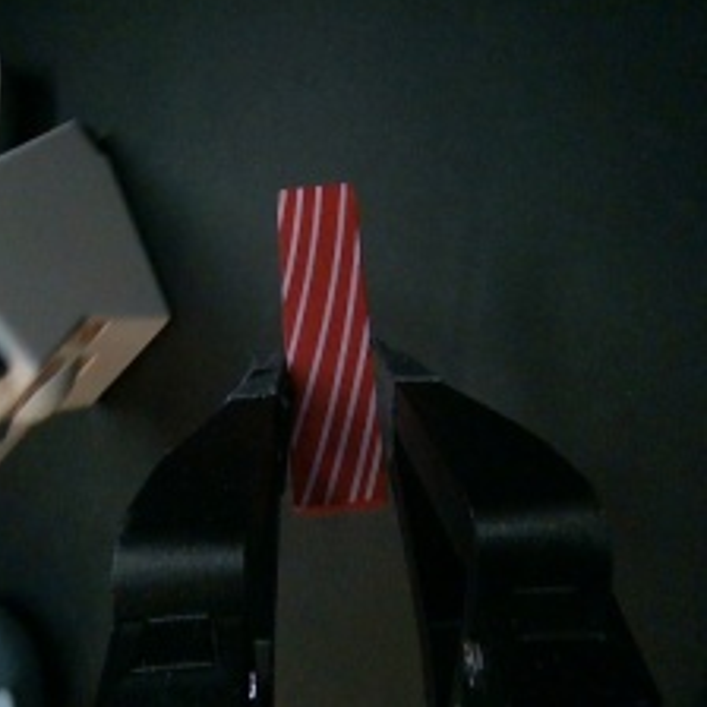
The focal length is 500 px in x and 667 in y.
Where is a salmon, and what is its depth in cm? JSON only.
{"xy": [329, 342], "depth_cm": 13.2}
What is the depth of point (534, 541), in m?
0.071
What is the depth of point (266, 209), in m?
0.277
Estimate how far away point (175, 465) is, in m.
0.087
